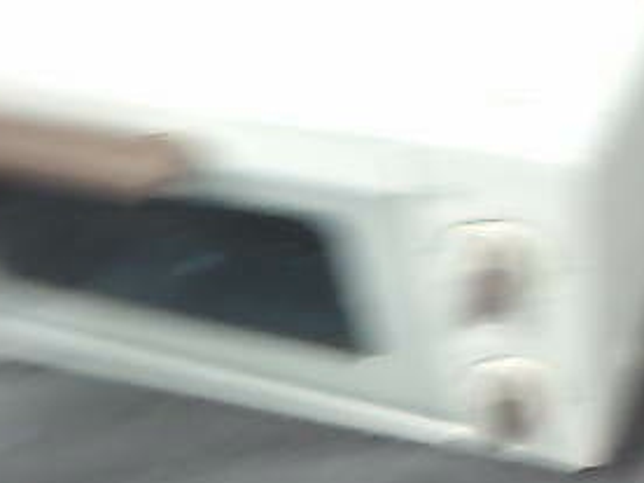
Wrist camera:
Tell me which of pixel x=299, y=439 and pixel x=33, y=29 sits nearer to the lens.
Pixel x=33, y=29 is closer.

Please tell me the depth of pixel x=157, y=250 as seen from the camera.
Approximately 0.484 meters.

If I'm looking through this camera, how far away is pixel x=36, y=463?
I'd say 0.554 meters.

is pixel x=528, y=460 more distant from the lens than pixel x=222, y=57
True or false?
True

How far is pixel x=150, y=15 from me, looking through this camera?
The depth is 0.435 meters.

